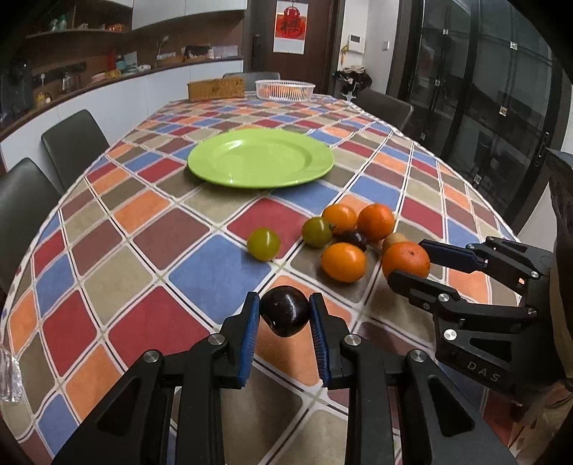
Is the dark plum less than 10mm wide? Answer yes or no.

no

Suppose the green plate at [261, 157] doesn't move. Would the white basket at [285, 89] have to travel farther from the camera or closer to the camera to reach it?

closer

When the dark plum is moved to the white basket at [285, 89], is the motion up or down in the image?

up

Measured from the camera, is the dark plum farther or closer than the wicker box at [216, 88]?

closer

To get the wicker box at [216, 88] onto the dark plum, is the required image direction down or up?

down

Relative to the photo, should the green plate at [261, 157] be pushed down or up so it arrives at the dark plum?

down

